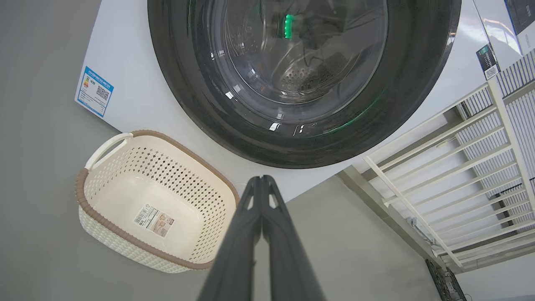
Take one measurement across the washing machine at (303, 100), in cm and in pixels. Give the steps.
Real size ≈ 79.7 cm
Opposite edges: (75, 100), (456, 100)
Size in the image = 456 − 75 = 381 px
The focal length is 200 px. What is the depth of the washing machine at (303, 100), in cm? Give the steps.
Distance = focal length × real size ÷ size in the image = 200 × 79.7 ÷ 381 = 41.8 cm
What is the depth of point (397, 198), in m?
1.616
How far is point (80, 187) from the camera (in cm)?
28.0
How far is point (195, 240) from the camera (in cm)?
47.5
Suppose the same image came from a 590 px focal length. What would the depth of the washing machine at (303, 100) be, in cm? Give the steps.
Distance = focal length × real size ÷ size in the image = 590 × 79.7 ÷ 381 = 123.4 cm
